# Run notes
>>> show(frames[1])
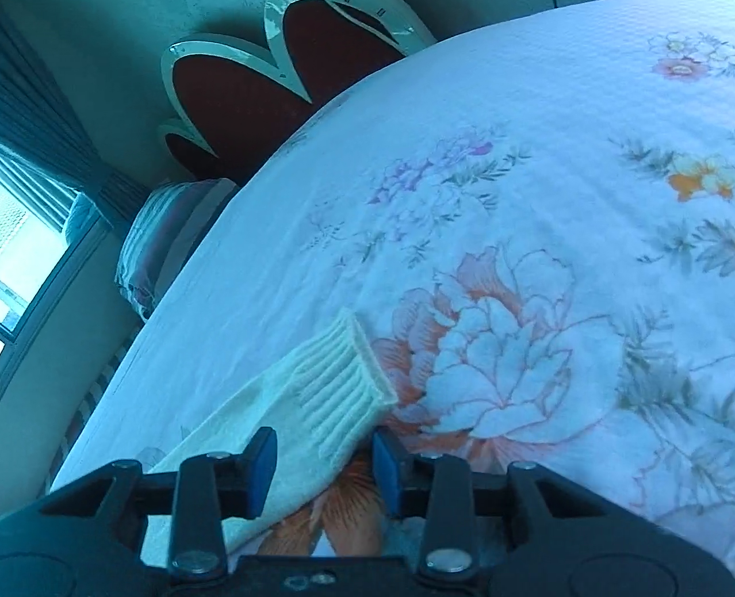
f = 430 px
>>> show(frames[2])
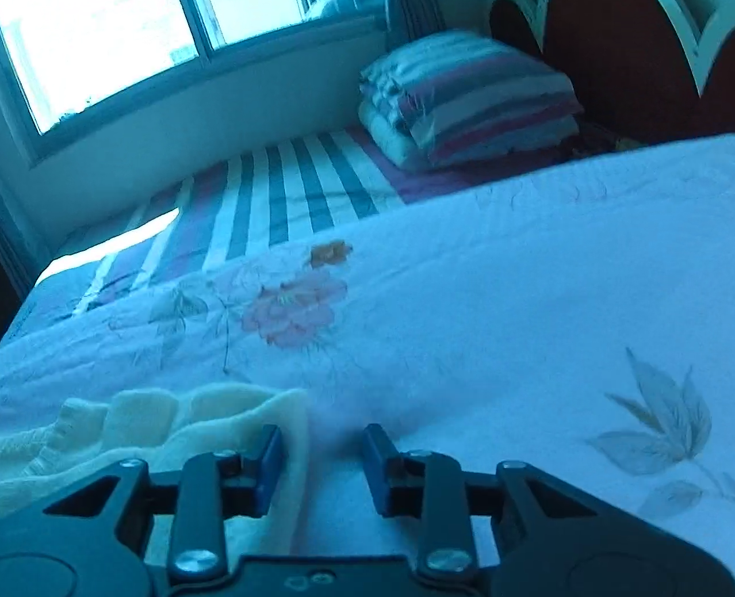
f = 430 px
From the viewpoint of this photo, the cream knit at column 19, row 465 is 0.6 feet away.
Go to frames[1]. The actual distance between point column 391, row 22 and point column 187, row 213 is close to 2.7 feet.
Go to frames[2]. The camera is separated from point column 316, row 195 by 3.7 feet.
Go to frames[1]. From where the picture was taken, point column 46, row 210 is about 5.5 feet away.
